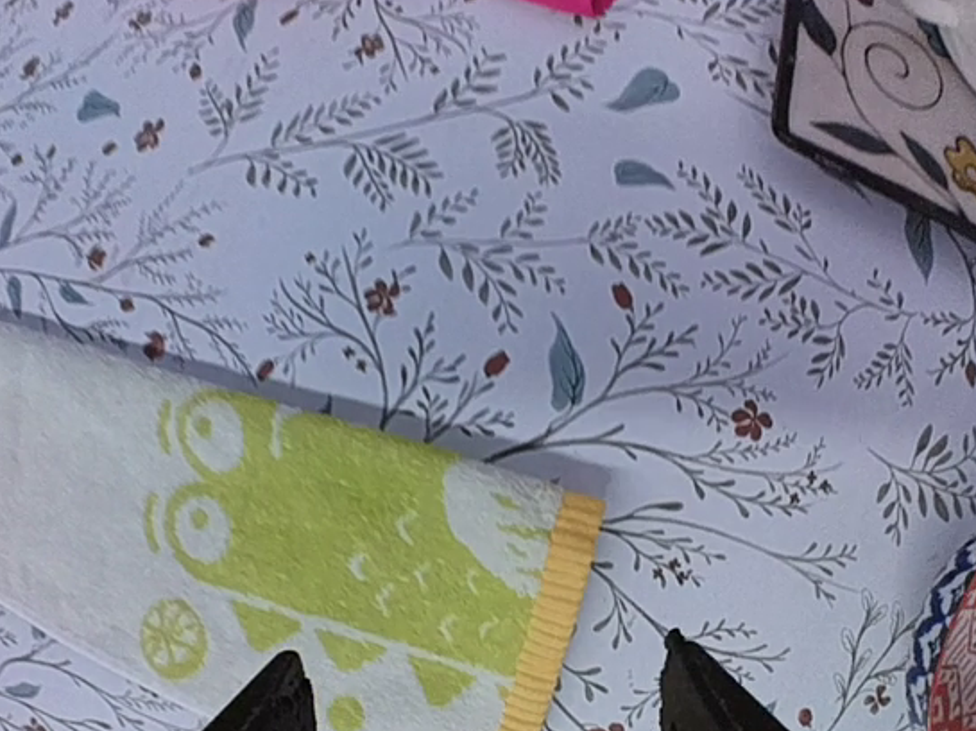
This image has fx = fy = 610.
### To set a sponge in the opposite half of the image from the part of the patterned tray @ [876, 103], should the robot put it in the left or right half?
left

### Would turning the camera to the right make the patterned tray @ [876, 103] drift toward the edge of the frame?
no

